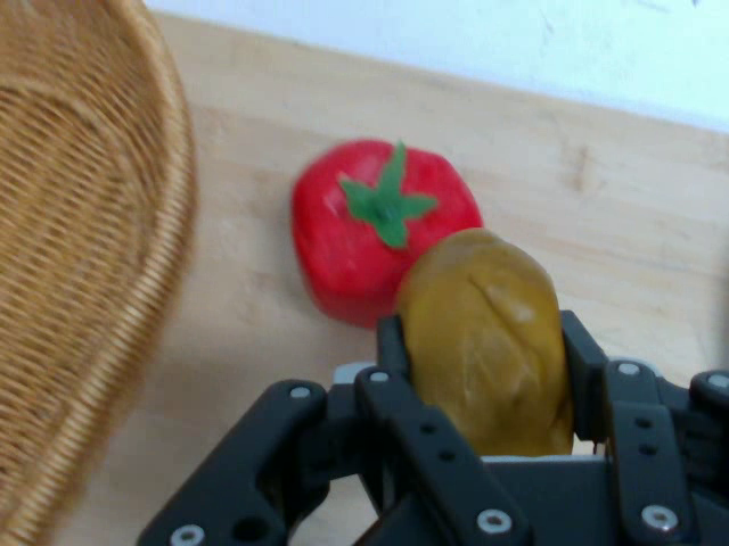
depth excess of the spot at [300, 82] over the spot at [336, 505] (centimeters):
7.5
the spot at [518, 488] observed depth (centimeters):
11.2
camera depth of the spot at [571, 59] (centimeters):
35.7
